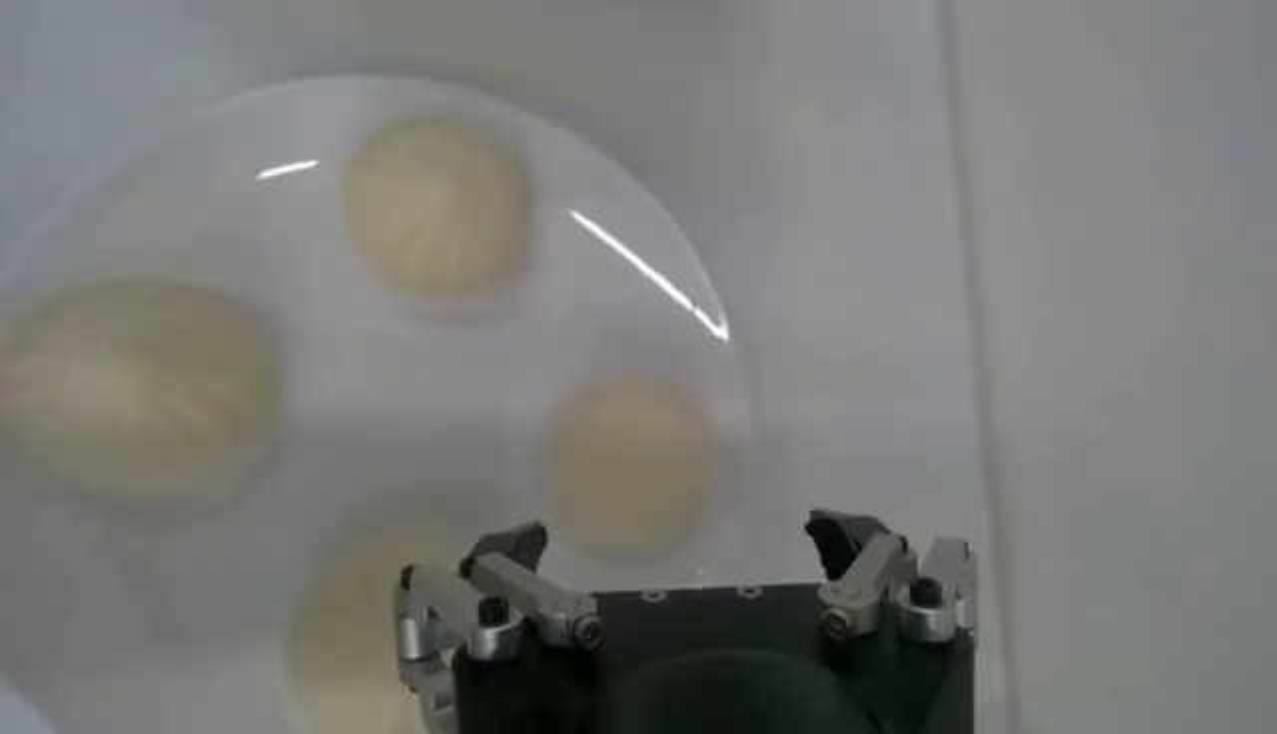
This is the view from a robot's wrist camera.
will need to grip one of the buns, how wide is it
Answer in a sentence. -> My estimate is 8.5 centimeters.
what depth is the buns at
Answer in a sentence. -> Its depth is about 30.8 centimeters.
